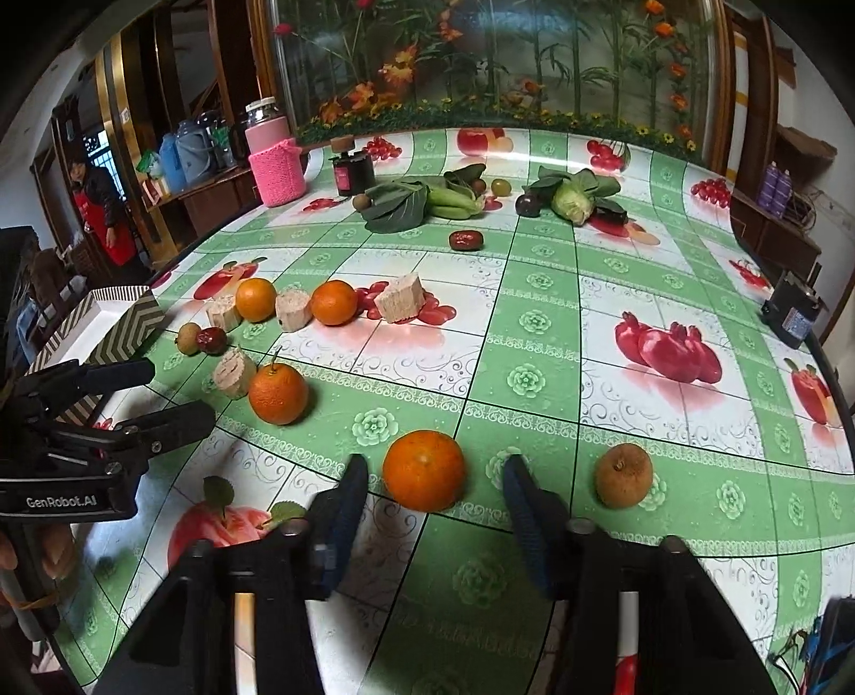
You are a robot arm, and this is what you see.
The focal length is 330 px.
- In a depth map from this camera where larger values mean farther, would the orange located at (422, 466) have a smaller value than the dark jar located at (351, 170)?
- Yes
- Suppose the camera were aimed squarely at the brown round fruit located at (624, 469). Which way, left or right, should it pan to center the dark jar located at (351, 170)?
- Left
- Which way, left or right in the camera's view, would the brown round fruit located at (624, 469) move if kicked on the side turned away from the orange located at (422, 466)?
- Left
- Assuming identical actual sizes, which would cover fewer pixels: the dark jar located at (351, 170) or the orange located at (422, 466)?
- The dark jar
